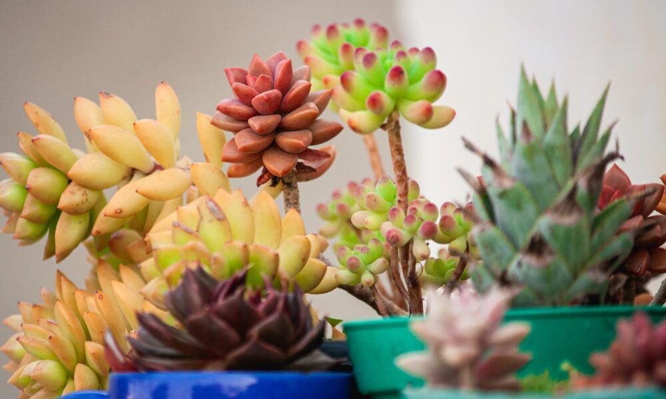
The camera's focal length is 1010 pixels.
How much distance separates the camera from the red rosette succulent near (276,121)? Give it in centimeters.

Approx. 46 centimeters.

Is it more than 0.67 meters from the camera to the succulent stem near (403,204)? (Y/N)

N.

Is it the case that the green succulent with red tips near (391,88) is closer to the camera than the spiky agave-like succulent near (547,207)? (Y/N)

N.

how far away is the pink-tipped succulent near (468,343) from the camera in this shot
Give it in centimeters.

Approx. 30 centimeters.

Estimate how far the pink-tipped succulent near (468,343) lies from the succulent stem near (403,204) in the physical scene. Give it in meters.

Approx. 0.16 meters.

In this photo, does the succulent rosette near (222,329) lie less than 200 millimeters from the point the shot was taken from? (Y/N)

N.

